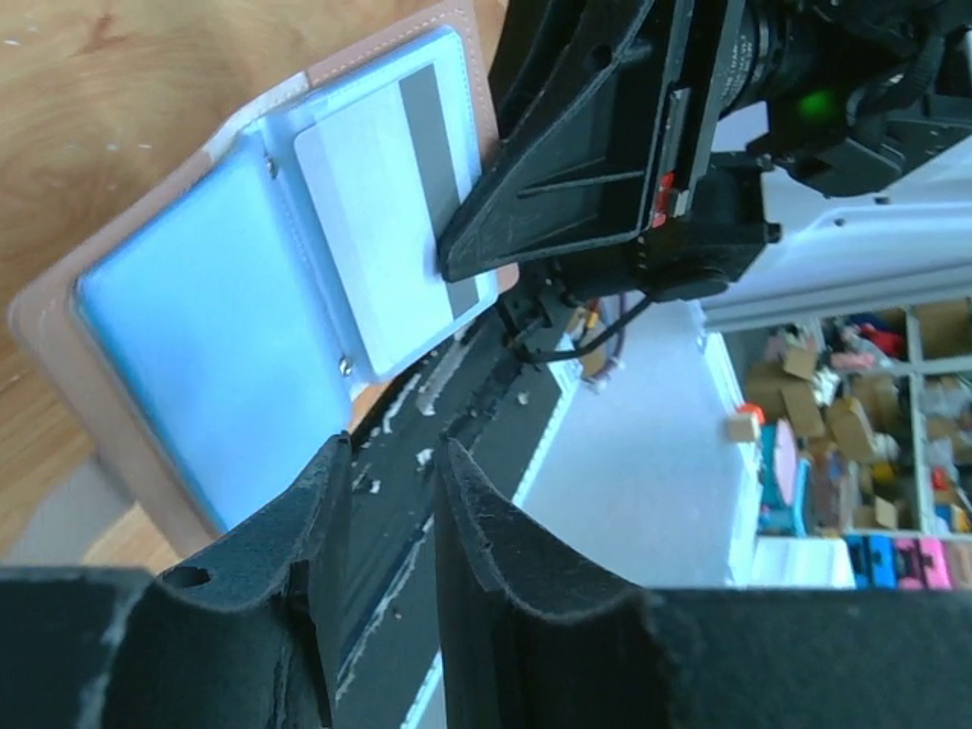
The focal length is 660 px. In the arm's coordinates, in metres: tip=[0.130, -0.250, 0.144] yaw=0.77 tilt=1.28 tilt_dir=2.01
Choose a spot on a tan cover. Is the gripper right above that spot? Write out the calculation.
Tan cover: pixel (46, 327)
Spot straight below the gripper: (274, 460)
Offset right in the image ≈ -0.067 m
Offset up in the image ≈ 0.018 m
Image right, in the arm's axes = (cos(yaw), sin(yaw)) = (cos(0.77), sin(0.77)) = (0.718, 0.696)
Image up, in the arm's axes = (-sin(yaw), cos(yaw)) = (-0.696, 0.718)
Move = offset right × image right + offset up × image up = -0.067 × (0.718, 0.696) + 0.018 × (-0.696, 0.718) = (-0.061, -0.034) m
Goal = tip + move = (0.130, -0.250) + (-0.061, -0.034) = (0.069, -0.284) m
Distance to move = √((-0.061)² + (-0.034)²) = 0.070 m
Lined up (within 0.02 m)? 0.070 ≥ 0.02, so no
